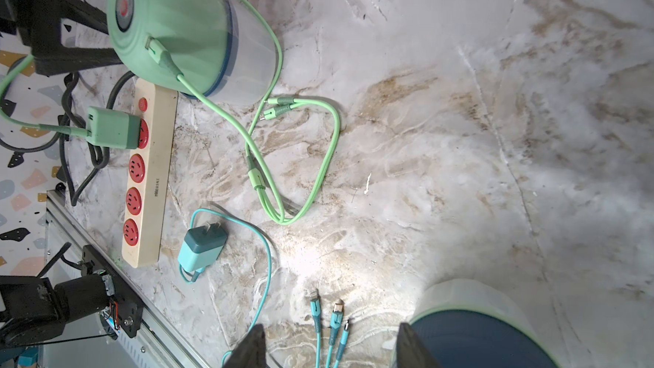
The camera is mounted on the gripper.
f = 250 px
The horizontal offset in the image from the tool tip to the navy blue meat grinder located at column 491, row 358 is 67 millimetres right.
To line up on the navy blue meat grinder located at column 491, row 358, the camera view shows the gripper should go down.
